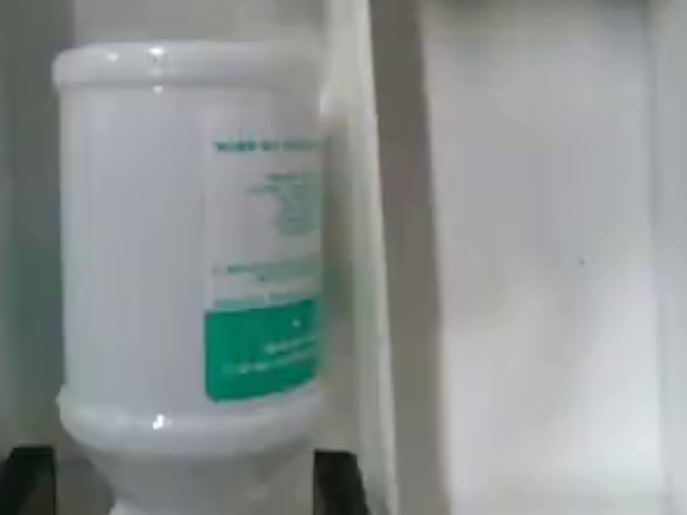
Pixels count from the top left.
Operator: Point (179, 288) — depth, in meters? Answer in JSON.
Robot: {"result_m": 0.14}
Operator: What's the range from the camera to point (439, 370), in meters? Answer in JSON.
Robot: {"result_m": 0.19}
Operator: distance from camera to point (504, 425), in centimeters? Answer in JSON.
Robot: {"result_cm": 19}
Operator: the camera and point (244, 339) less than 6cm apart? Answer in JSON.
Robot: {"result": false}
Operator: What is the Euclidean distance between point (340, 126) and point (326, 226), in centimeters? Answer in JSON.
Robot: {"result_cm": 2}
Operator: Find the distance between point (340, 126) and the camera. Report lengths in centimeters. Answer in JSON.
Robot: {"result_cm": 16}
